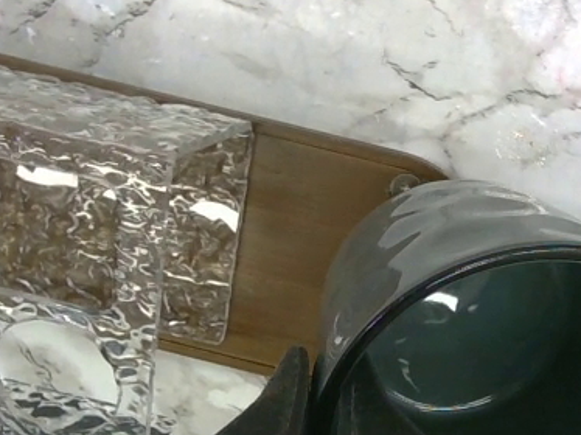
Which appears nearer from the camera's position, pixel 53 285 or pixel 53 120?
pixel 53 120

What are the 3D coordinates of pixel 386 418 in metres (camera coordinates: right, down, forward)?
(0.015, 0.032, 0.093)

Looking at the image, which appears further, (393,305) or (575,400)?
(575,400)

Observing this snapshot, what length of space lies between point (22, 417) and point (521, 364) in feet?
0.500

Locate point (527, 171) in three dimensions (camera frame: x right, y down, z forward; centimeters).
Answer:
(9.5, -1.9, 23.8)

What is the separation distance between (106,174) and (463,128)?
0.472ft

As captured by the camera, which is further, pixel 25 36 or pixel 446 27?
pixel 25 36

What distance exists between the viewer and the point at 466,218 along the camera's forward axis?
135 millimetres

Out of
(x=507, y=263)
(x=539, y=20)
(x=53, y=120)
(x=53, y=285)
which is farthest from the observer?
(x=53, y=285)

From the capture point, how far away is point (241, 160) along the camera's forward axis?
8.99 inches

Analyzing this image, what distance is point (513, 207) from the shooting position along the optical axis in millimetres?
139

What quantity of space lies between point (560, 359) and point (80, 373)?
0.465 feet

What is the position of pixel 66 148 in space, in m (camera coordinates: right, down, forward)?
(-0.053, -0.016, 0.153)

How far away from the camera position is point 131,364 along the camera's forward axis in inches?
6.52

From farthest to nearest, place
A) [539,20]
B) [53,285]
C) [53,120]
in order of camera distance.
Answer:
[53,285] → [539,20] → [53,120]

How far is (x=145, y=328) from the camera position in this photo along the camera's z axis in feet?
0.533

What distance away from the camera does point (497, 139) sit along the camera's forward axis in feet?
0.779

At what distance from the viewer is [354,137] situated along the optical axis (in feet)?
0.815

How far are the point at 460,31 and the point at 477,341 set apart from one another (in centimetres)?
11.8

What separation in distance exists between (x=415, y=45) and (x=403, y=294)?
156 millimetres

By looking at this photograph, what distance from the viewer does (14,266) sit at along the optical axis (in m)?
0.258

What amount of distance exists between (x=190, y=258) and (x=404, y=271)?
0.458 ft

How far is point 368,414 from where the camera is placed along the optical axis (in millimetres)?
95
